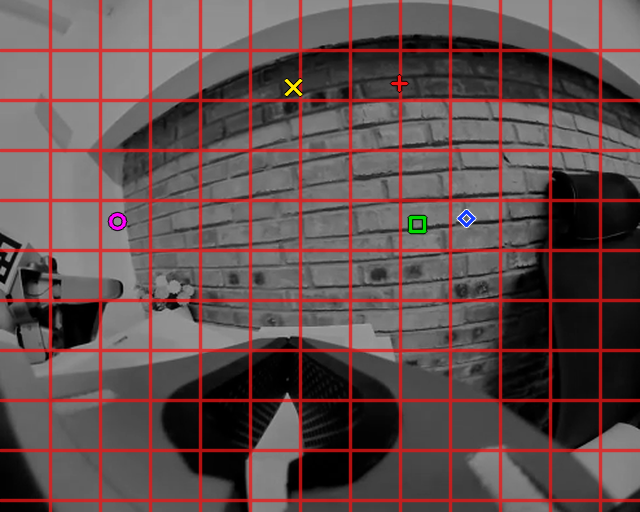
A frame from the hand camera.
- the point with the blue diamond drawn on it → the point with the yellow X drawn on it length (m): 0.495
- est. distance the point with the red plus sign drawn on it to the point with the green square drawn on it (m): 0.320
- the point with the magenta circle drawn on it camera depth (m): 0.506
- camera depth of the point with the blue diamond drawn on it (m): 0.378
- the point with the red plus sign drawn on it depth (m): 0.338
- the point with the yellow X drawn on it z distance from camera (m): 0.371
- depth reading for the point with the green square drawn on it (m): 0.397
